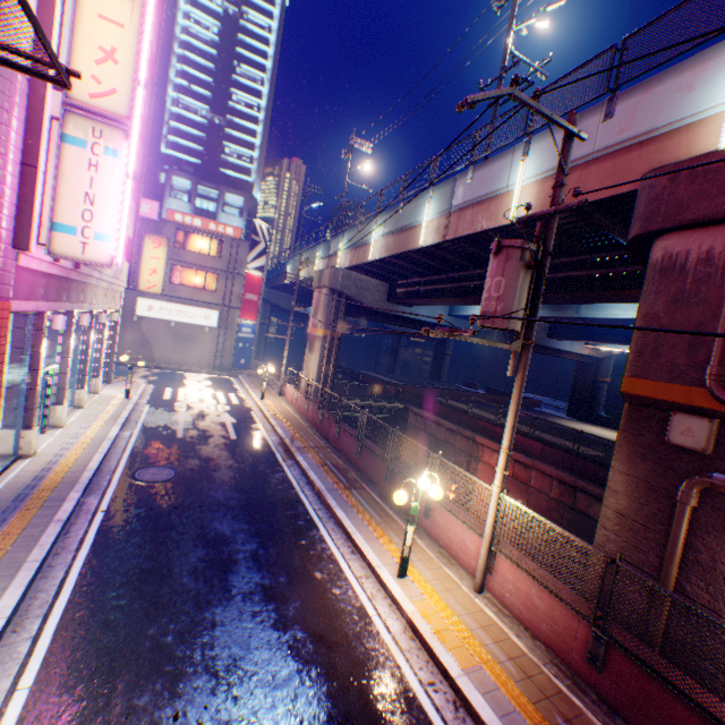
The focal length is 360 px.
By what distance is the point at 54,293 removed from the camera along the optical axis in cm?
1049

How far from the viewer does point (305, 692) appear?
5246 millimetres

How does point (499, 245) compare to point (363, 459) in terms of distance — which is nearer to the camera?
point (499, 245)

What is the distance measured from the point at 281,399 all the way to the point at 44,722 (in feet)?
66.1

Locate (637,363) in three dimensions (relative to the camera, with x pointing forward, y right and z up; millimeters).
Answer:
(7121, 5396, -11)

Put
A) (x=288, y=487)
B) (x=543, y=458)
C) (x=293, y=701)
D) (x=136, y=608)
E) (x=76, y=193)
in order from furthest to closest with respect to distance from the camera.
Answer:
(x=543, y=458) → (x=288, y=487) → (x=76, y=193) → (x=136, y=608) → (x=293, y=701)

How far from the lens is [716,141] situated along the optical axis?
276 inches

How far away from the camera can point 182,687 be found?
504 centimetres

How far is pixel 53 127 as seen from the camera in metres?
8.85

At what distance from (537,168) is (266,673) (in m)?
13.4

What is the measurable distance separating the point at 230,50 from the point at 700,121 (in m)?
67.7

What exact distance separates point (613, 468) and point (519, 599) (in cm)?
323

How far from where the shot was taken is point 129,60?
8711 millimetres

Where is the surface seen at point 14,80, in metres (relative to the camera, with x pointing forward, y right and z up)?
(7.04, -6.77, 5.47)

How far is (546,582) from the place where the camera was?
6512mm

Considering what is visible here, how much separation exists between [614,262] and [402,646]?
12.4 metres

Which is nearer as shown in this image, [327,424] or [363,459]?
[363,459]

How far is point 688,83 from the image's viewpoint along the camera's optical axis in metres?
7.54

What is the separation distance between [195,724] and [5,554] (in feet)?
16.2

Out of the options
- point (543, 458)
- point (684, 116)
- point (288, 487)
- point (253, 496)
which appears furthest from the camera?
point (543, 458)

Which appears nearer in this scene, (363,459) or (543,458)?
(363,459)

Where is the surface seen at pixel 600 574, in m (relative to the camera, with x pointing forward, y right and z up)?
(5.70, 3.75, -3.34)

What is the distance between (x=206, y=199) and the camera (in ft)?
181
